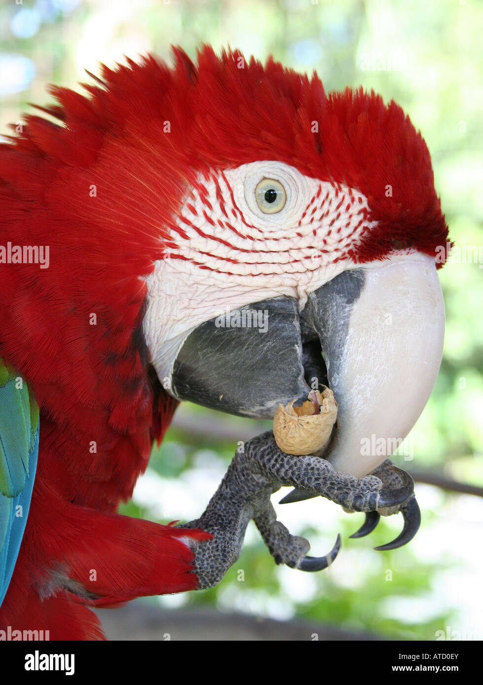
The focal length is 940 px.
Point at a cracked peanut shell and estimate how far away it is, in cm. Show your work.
Position in the image: (305, 424)
Edges: (280, 448), (333, 397)
Size in the image = sqrt((333 - 280)^2 + (448 - 397)^2) = 74 px
Physical size: about 2.3 cm
Distance from the camera = focal length * physical size / size in the image = 940 * 2.3 / 74 = 29.2 cm
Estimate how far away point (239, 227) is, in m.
0.31
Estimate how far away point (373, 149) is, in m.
0.30
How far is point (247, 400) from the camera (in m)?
0.31
